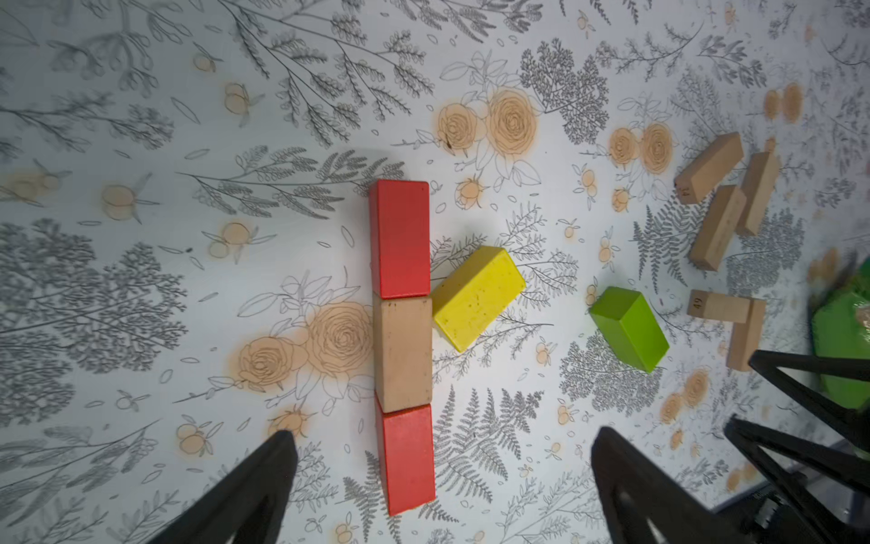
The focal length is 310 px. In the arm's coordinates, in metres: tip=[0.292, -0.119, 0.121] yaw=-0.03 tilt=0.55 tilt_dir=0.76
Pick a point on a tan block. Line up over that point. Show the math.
Tan block: pixel (403, 352)
Going straight down, the gripper lands at: (384, 358)
Error right in the image ~ 0.011 m
Error up in the image ~ 0.001 m
Image right, in the arm's axes = (cos(yaw), sin(yaw)) = (cos(-0.03), sin(-0.03)) = (1.000, -0.030)
Image up, in the arm's axes = (-sin(yaw), cos(yaw)) = (0.030, 1.000)
Move = error right * image right + error up * image up = 0.011 * (1.000, -0.030) + 0.001 * (0.030, 1.000) = (0.011, 0.001) m
Target = tip + move = (0.292, -0.119) + (0.011, 0.001) = (0.303, -0.118) m
Distance to move = sqrt(0.011**2 + 0.001**2) = 0.011 m
Lined up before the move (within 0.02 m)? 0.011 < 0.02, so yes
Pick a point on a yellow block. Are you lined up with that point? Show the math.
Yellow block: pixel (478, 297)
Going straight down, the gripper lands at: (384, 358)
Error right in the image ~ 0.056 m
Error up in the image ~ 0.028 m
Image right, in the arm's axes = (cos(yaw), sin(yaw)) = (cos(-0.03), sin(-0.03)) = (1.000, -0.030)
Image up, in the arm's axes = (-sin(yaw), cos(yaw)) = (0.030, 1.000)
Move = error right * image right + error up * image up = 0.056 * (1.000, -0.030) + 0.028 * (0.030, 1.000) = (0.057, 0.026) m
Target = tip + move = (0.292, -0.119) + (0.057, 0.026) = (0.349, -0.093) m
Distance to move = sqrt(0.057**2 + 0.026**2) = 0.063 m
Lined up (within 0.02 m)? 0.063 >= 0.02, so no
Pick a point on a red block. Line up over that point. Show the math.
Red block: pixel (400, 238)
Going straight down, the gripper lands at: (384, 358)
Error right in the image ~ 0.009 m
Error up in the image ~ 0.060 m
Image right, in the arm's axes = (cos(yaw), sin(yaw)) = (cos(-0.03), sin(-0.03)) = (1.000, -0.030)
Image up, in the arm's axes = (-sin(yaw), cos(yaw)) = (0.030, 1.000)
Move = error right * image right + error up * image up = 0.009 * (1.000, -0.030) + 0.060 * (0.030, 1.000) = (0.011, 0.060) m
Target = tip + move = (0.292, -0.119) + (0.011, 0.060) = (0.303, -0.059) m
Distance to move = sqrt(0.011**2 + 0.060**2) = 0.061 m
Lined up before the move (within 0.02 m)? 0.061 >= 0.02, so no
